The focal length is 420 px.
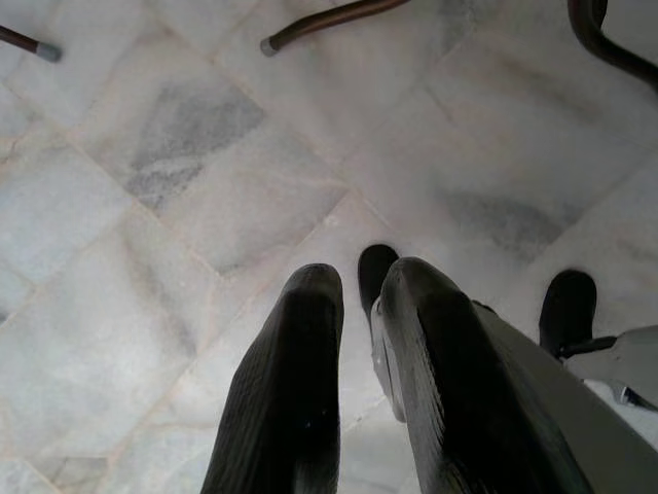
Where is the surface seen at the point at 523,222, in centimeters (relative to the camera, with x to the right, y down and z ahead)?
(29.4, -3.6, 63.8)

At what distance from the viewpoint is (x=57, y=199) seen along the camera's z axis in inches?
27.56

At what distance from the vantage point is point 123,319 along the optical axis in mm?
689

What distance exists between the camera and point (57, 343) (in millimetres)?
700

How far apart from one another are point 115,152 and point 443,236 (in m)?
0.551

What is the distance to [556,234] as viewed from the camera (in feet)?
2.083

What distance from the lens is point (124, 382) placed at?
27.10 inches

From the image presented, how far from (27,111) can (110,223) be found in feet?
0.796

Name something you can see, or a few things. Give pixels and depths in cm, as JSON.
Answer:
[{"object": "pale tiled floor", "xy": [154, 205], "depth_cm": 68.5}]

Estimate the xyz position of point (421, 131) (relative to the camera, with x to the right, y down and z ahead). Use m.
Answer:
(0.139, -0.178, 0.649)

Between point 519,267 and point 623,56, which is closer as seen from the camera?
point 623,56

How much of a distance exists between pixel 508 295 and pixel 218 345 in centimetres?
46.2

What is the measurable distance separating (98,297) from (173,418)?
234mm

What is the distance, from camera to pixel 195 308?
26.66 inches

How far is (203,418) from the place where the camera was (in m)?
0.676

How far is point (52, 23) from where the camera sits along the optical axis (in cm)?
70.4

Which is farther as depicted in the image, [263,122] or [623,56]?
[263,122]
